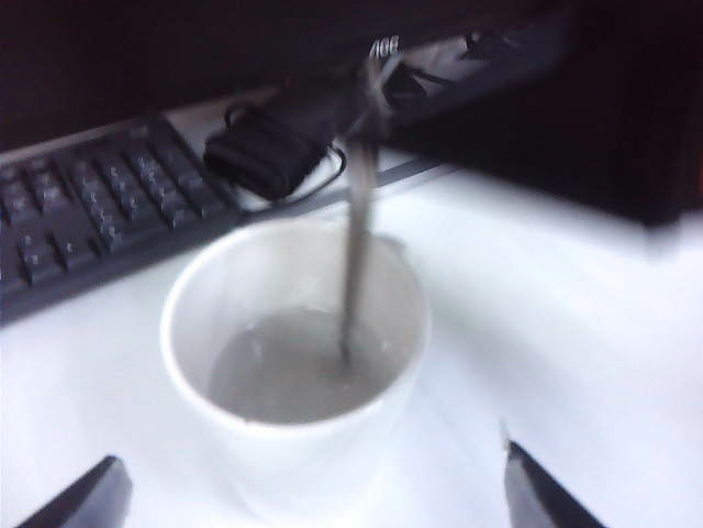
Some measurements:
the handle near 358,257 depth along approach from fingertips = 0.097 metres
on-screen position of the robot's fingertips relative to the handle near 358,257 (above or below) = below
